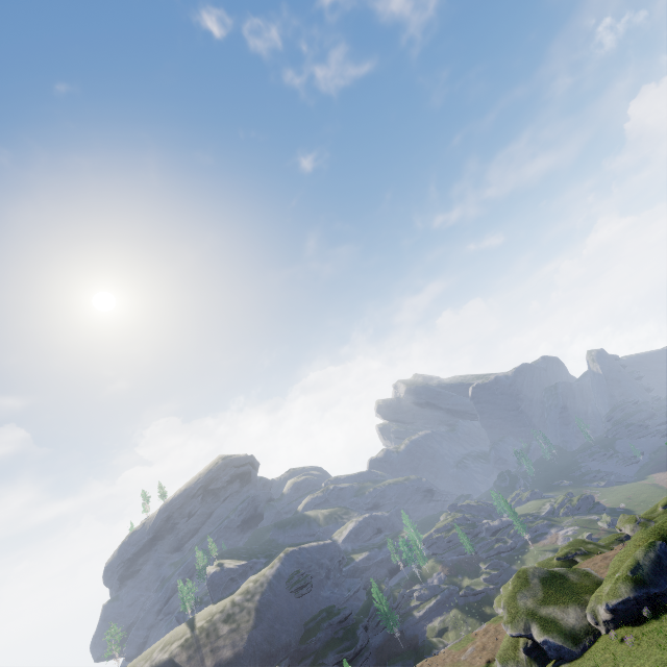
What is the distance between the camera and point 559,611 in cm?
2800

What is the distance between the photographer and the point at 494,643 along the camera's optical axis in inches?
1522

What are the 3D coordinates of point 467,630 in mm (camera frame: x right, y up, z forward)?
(31648, -70069, 78812)

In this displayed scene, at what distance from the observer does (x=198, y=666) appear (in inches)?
2896

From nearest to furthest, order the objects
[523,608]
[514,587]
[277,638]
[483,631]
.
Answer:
[523,608], [514,587], [483,631], [277,638]

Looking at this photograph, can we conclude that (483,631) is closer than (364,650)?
Yes

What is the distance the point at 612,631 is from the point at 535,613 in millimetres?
5830

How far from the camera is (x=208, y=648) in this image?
76750mm

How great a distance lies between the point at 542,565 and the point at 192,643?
265 ft

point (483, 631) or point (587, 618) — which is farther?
point (483, 631)

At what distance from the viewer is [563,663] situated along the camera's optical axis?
25.7 metres

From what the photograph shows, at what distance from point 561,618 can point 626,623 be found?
4.58 meters

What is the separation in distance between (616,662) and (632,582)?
5.40 metres

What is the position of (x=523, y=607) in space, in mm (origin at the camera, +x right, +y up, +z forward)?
(16815, -24186, 29484)

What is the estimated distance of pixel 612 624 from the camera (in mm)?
25078

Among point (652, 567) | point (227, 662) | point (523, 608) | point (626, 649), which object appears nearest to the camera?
point (626, 649)

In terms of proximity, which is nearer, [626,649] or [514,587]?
[626,649]

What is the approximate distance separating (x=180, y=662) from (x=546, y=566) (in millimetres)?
81186

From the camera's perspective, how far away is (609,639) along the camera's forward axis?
24.5 meters

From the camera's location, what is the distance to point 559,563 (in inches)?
1847

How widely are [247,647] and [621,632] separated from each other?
271 ft

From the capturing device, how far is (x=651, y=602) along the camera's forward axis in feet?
79.2

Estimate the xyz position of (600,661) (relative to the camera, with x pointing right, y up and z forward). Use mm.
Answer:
(18762, -23004, 23406)
